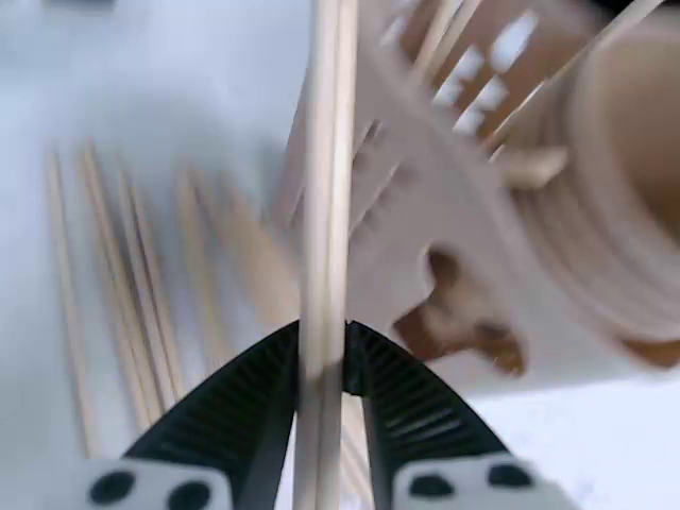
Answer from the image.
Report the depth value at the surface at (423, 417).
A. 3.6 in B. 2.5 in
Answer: A
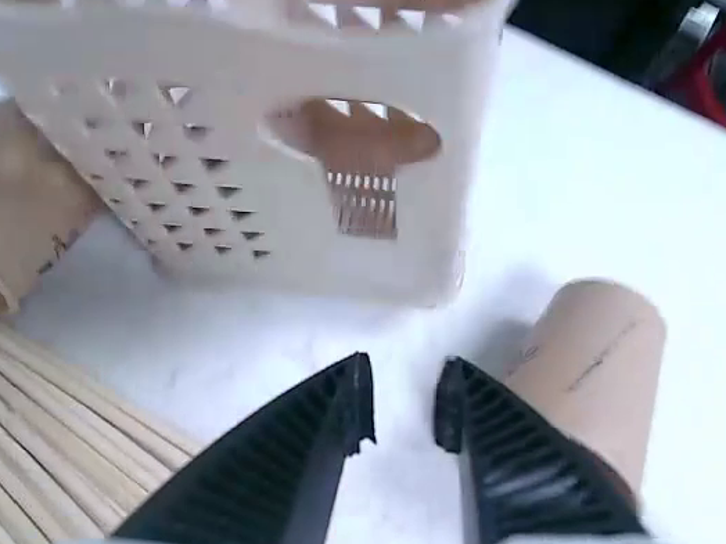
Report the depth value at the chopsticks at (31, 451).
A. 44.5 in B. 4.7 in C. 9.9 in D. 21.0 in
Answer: C
